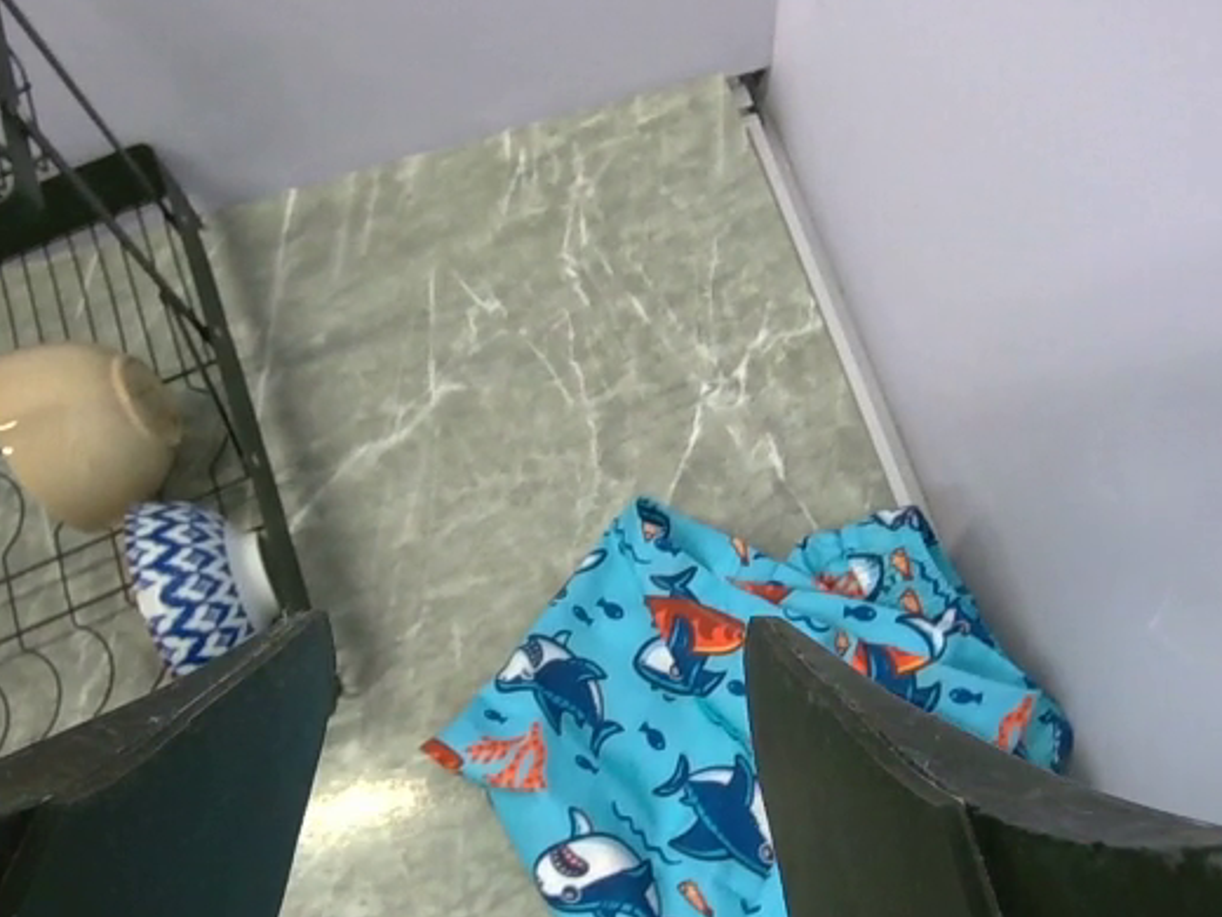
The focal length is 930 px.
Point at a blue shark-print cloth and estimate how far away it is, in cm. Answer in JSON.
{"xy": [607, 737], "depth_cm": 50.7}
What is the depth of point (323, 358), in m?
0.625
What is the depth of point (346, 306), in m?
0.637
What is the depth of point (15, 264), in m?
0.674
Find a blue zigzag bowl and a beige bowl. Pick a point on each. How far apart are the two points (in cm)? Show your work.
Blue zigzag bowl: pixel (205, 596), depth: about 46.3 cm
Beige bowl: pixel (85, 424), depth: about 50.8 cm
Offset in the image plane: about 12.4 cm
Depth offset = 50.8 - 46.3 = 4.5 cm
Total distance = sqrt(offset in the image plane^2 + depth offset^2) = sqrt(12.4^2 + 4.5^2) = 13.2 cm
